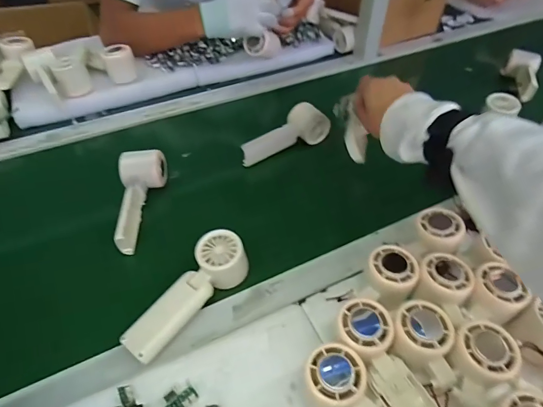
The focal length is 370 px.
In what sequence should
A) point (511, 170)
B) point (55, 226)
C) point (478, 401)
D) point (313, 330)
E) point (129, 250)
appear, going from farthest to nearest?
point (55, 226) → point (129, 250) → point (313, 330) → point (478, 401) → point (511, 170)

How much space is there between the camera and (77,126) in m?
0.656

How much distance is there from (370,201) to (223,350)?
333 millimetres

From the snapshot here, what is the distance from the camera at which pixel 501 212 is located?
1.043 feet

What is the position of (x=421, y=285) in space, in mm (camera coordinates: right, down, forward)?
(163, 88, 404)

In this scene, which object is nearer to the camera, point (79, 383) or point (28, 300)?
point (79, 383)

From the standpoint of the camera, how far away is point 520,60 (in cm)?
76.0

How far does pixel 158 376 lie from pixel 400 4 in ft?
2.852

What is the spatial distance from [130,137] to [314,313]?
1.943 feet

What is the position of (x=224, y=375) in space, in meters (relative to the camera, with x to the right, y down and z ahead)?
(-0.047, 0.175, 0.381)

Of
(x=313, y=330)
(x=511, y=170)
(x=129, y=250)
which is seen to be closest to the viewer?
(x=511, y=170)

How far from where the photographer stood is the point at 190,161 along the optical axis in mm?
914

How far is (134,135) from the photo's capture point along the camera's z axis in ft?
2.706

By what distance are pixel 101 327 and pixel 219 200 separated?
0.324m

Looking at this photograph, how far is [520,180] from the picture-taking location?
300 mm

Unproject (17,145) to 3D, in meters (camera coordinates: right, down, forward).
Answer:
(-0.428, -0.099, 0.632)

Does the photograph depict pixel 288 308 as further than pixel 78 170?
No

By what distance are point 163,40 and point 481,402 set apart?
82.7 cm

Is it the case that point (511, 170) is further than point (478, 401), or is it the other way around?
point (478, 401)

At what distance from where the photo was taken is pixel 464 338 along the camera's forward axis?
0.359m

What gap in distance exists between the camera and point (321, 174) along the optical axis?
63.5 centimetres

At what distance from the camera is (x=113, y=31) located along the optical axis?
77.2 centimetres

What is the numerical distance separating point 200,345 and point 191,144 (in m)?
0.586
